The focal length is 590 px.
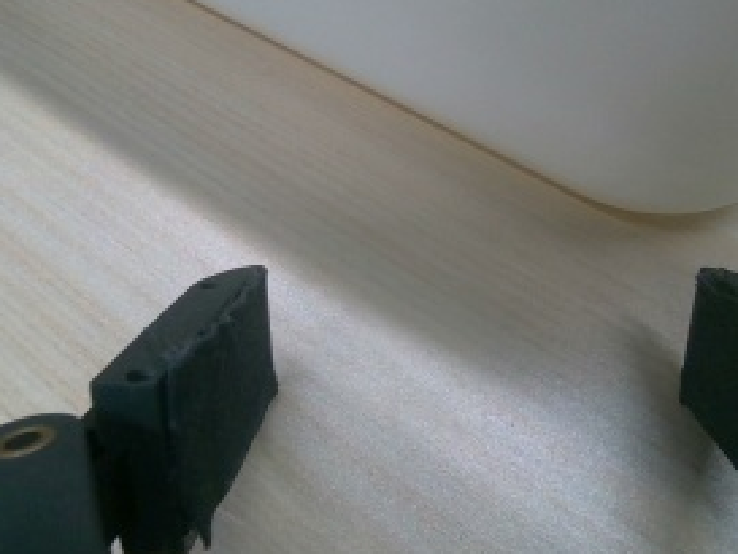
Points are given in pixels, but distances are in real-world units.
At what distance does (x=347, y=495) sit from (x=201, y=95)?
0.321ft

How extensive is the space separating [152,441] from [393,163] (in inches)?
3.20

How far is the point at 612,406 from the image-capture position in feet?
0.328

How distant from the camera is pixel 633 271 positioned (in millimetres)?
112

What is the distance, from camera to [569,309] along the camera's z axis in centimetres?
10.9

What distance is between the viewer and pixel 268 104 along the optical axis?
14.0 centimetres

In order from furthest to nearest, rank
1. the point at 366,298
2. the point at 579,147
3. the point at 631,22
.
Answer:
1. the point at 366,298
2. the point at 579,147
3. the point at 631,22

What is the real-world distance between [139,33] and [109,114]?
0.090ft

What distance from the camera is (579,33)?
7.0cm

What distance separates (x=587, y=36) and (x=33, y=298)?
0.365ft

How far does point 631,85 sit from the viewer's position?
0.073 m

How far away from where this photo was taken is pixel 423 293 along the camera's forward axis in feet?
0.373

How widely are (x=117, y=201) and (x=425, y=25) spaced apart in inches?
3.12

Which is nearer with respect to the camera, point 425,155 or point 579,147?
point 579,147

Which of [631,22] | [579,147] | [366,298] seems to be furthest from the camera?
[366,298]

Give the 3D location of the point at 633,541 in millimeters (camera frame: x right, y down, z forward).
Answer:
(42, 42, 90)

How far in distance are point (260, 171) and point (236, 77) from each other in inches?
1.20

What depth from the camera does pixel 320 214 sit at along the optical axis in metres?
0.124

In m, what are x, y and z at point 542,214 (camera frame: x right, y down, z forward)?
(0.036, -0.013, 0.119)

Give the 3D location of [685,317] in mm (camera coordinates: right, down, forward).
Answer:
(60, 8, 107)

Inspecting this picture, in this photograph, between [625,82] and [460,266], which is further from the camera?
[460,266]

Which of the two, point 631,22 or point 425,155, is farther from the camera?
point 425,155

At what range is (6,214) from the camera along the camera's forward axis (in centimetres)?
13.2
